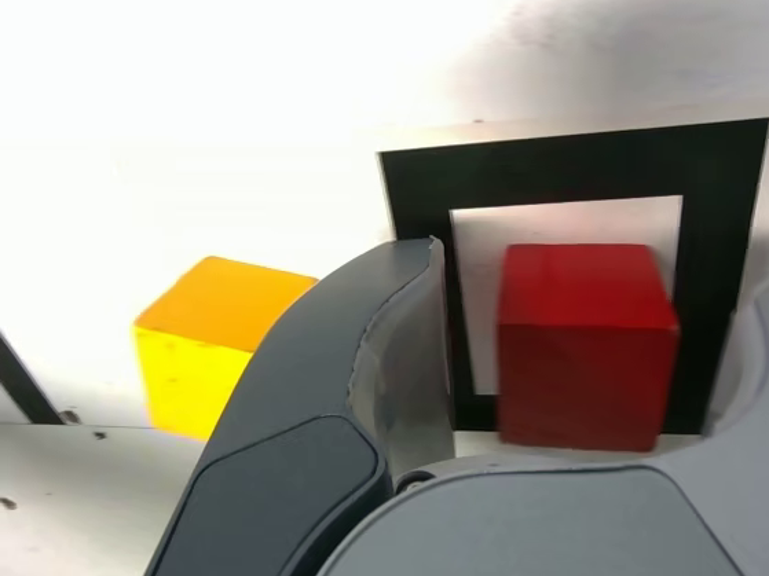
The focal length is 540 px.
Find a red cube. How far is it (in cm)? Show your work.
Position in the image: (585, 342)
Edges: (496, 346), (677, 348)
Size in pixels = √((677 − 496)² + (348 − 346)²) = 181 px
Physical size ≈ 4.0 cm
Depth = focal length × physical size ÷ size in pixels = 540 × 4.0 ÷ 181 = 11.9 cm
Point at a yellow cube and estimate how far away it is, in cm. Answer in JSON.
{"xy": [207, 333], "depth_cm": 14.7}
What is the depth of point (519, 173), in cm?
14.4
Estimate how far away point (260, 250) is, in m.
0.171
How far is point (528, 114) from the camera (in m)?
0.135
